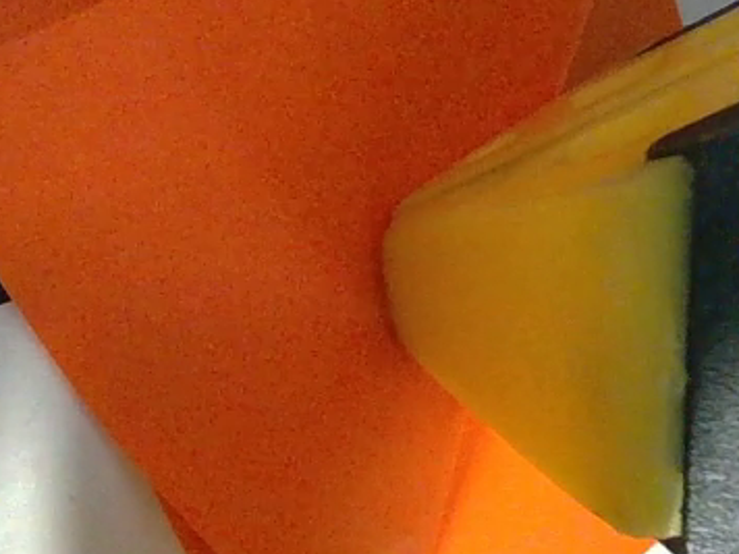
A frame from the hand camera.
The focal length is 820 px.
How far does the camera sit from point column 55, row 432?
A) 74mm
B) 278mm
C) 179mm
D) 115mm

A

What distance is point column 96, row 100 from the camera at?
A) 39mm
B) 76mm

B

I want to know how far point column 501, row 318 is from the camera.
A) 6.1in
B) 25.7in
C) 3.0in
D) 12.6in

C

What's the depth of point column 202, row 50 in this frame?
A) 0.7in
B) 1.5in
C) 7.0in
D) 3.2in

D

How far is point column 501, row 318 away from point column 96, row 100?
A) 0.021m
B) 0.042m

B

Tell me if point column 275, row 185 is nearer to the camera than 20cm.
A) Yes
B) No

A

